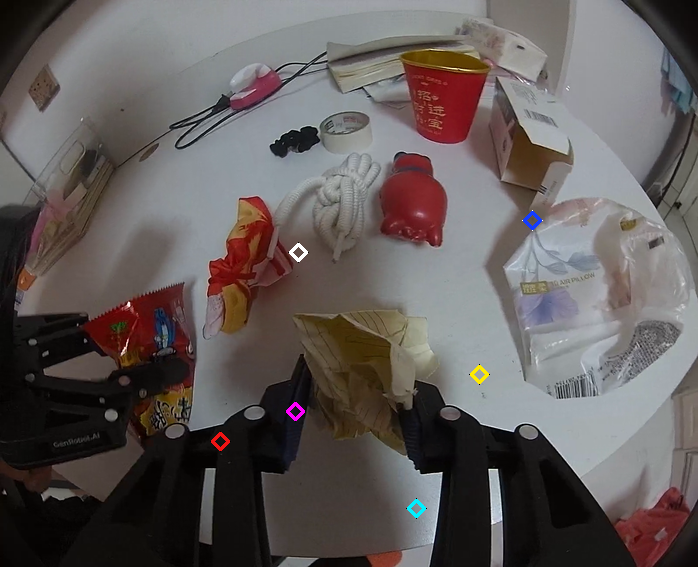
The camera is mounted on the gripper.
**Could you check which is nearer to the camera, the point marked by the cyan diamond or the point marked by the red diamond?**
point marked by the red diamond

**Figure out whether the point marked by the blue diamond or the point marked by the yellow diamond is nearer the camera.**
point marked by the yellow diamond

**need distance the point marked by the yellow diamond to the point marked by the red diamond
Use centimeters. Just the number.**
12.5

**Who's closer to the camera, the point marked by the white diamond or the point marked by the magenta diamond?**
point marked by the magenta diamond

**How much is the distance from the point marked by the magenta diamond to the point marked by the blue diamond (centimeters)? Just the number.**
19.5

